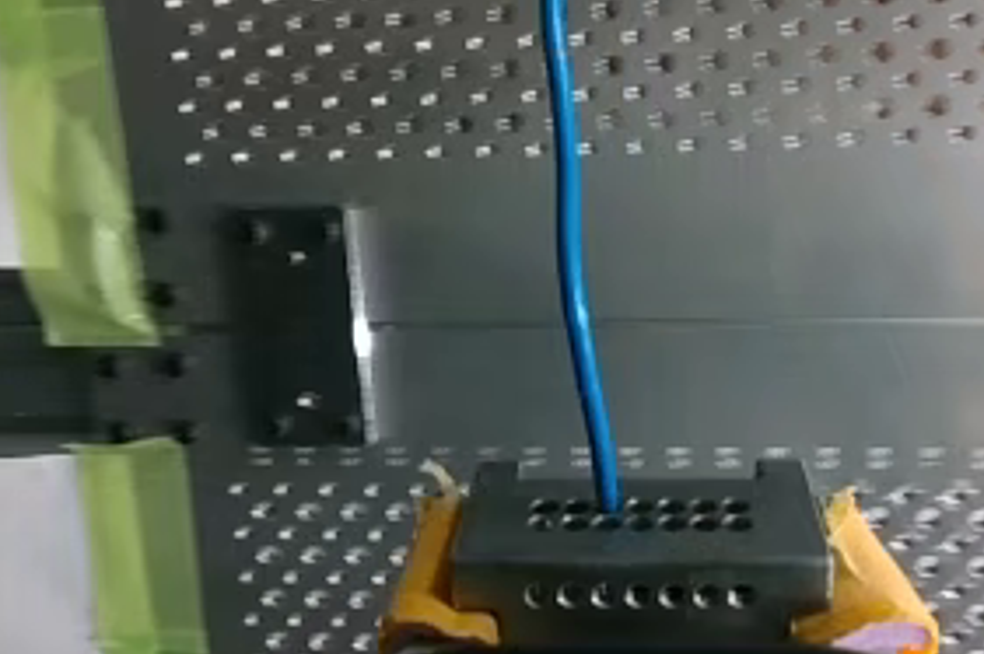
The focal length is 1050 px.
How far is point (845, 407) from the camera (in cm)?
41.8
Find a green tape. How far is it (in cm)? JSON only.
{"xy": [134, 477], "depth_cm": 46.1}
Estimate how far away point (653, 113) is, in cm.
40.4
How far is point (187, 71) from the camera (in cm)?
42.1
